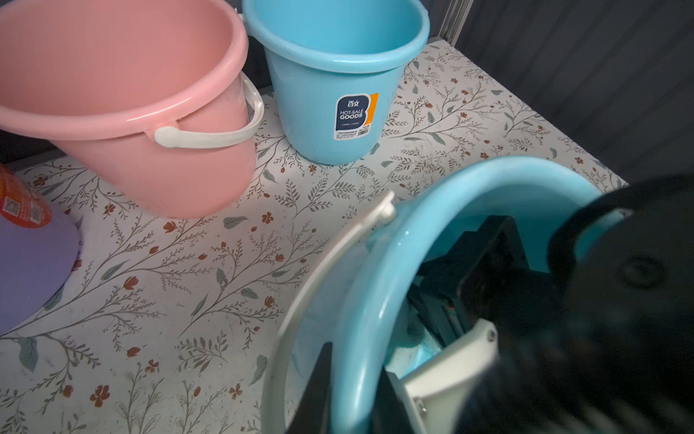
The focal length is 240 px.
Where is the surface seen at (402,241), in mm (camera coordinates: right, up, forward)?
(16, -7, 71)

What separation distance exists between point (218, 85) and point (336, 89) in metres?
0.120

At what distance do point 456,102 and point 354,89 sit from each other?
34.8 cm

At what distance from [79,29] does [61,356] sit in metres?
0.314

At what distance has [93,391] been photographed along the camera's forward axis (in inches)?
9.46

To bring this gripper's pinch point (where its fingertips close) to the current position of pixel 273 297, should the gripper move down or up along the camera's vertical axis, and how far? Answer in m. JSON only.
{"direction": "down", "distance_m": 0.043}

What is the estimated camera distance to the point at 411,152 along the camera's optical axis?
1.432ft

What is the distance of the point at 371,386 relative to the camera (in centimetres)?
6.1

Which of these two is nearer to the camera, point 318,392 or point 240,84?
point 318,392

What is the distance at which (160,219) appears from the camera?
1.084 ft

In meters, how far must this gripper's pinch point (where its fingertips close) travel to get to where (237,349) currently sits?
0.229

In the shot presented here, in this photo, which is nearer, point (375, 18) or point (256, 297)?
point (256, 297)

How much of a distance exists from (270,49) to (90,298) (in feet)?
1.077

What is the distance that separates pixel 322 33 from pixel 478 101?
36.1cm

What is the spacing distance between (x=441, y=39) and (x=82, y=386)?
87.4 cm

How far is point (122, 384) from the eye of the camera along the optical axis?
24.5 cm

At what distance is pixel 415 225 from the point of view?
73 millimetres

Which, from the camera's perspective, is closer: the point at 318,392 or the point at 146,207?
the point at 318,392

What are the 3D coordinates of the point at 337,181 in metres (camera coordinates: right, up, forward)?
(-0.015, 0.054, 0.391)

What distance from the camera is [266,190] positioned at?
368mm

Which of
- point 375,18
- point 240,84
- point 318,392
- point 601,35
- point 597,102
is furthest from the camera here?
point 597,102

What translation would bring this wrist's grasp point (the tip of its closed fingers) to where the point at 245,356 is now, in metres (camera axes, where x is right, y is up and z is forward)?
(-0.111, -0.093, 0.172)

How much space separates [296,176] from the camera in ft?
1.267

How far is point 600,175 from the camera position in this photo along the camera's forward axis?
45.9 cm

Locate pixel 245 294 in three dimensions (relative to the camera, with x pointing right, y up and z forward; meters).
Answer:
(-0.123, -0.089, 0.297)

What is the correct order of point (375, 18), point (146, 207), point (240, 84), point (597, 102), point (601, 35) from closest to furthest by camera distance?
point (240, 84)
point (146, 207)
point (375, 18)
point (601, 35)
point (597, 102)

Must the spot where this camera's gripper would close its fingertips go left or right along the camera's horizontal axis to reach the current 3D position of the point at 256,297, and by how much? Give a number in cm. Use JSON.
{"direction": "left", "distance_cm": 11.0}
